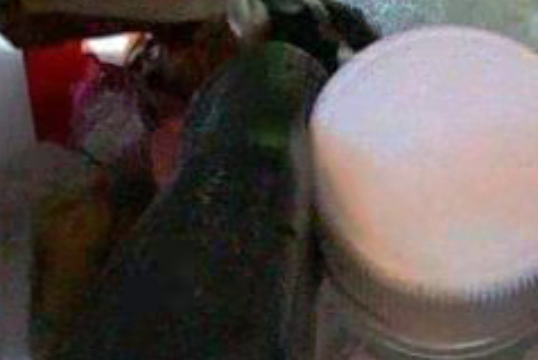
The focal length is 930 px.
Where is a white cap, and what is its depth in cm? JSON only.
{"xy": [457, 148], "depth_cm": 8.7}
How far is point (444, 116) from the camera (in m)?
0.089
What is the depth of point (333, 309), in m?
0.089
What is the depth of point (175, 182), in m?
0.077
